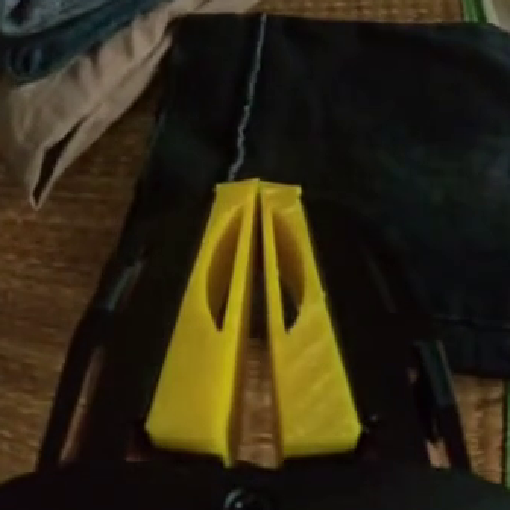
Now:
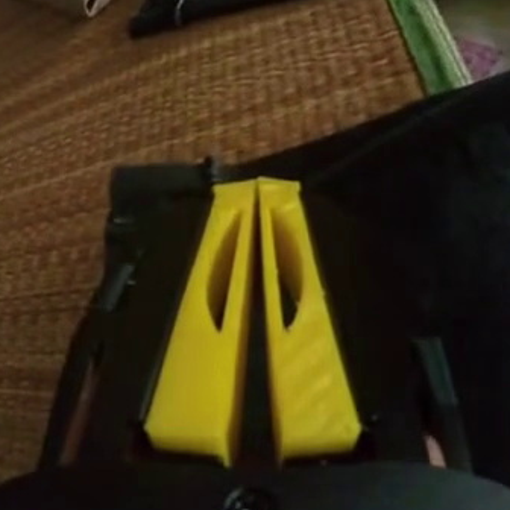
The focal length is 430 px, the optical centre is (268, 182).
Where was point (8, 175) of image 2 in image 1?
out of view
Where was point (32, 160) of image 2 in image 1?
out of view
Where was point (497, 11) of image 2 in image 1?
out of view
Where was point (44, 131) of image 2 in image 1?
out of view
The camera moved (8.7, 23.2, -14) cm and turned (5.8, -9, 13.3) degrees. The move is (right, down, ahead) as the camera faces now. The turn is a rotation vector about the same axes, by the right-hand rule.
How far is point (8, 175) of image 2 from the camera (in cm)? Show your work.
Match in image 1: out of view, so can't triangulate
Estimated depth ~ 35.4 cm
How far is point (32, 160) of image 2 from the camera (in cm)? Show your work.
Match in image 1: out of view, so can't triangulate
Estimated depth ~ 34.7 cm
